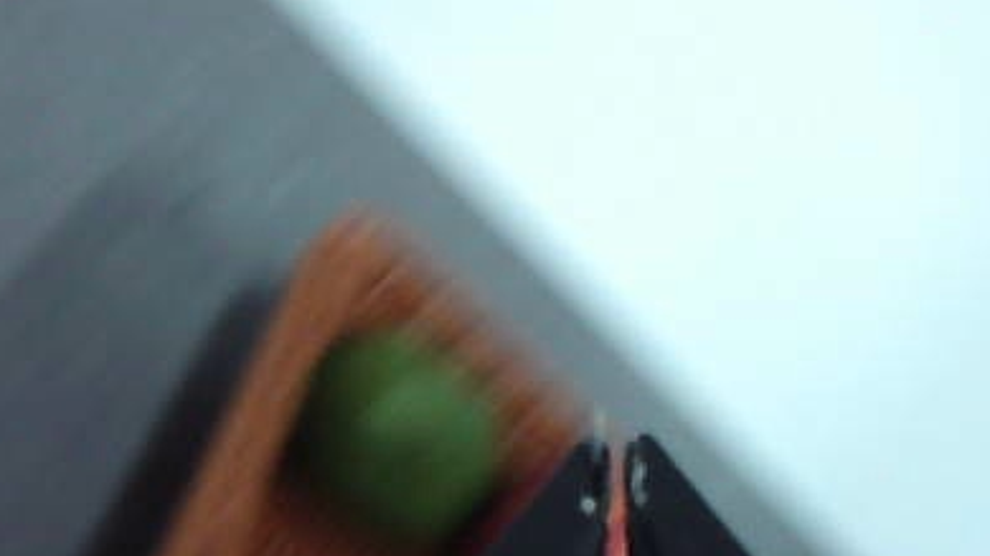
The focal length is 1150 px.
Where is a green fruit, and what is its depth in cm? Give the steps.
Pixel: (399, 432)
Endpoints: (345, 507), (450, 367)
Apparent span = sqrt((450 - 345)**2 + (507 - 367)**2) = 175 px
True span ~ 5.3 cm
Distance from the camera = focal length * true span / apparent span = 1150 * 5.3 / 175 = 34.8 cm
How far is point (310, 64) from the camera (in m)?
0.653
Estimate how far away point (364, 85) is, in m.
0.707
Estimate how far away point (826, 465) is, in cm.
85.7
